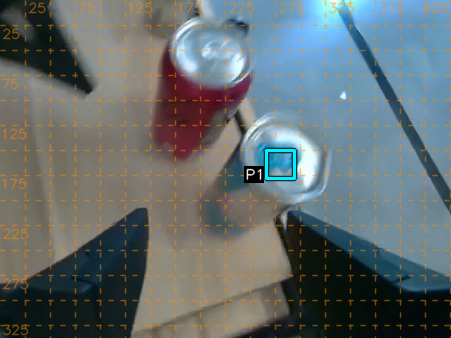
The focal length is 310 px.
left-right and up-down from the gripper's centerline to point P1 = Right: 1.3 inches / up: 0.0 inches.
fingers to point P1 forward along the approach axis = 2.3 inches.
